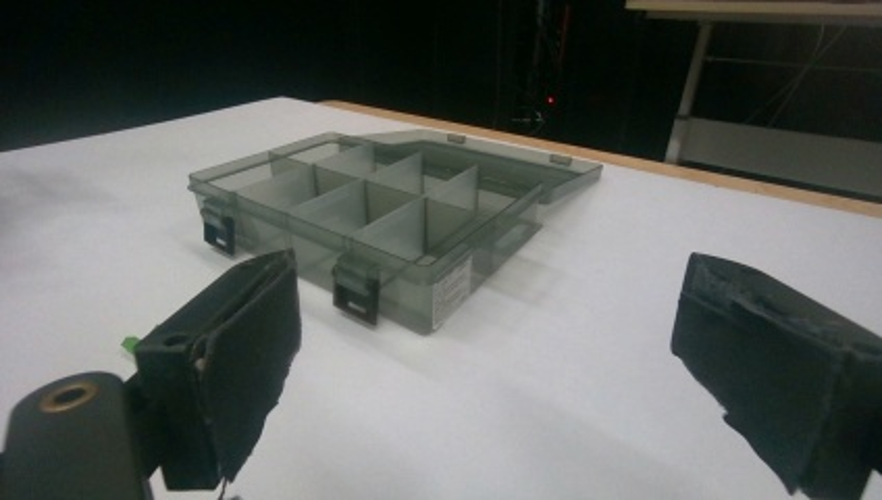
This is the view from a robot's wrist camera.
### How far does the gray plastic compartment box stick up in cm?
around 4.2 centimeters

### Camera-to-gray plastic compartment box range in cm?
around 26.2 centimeters

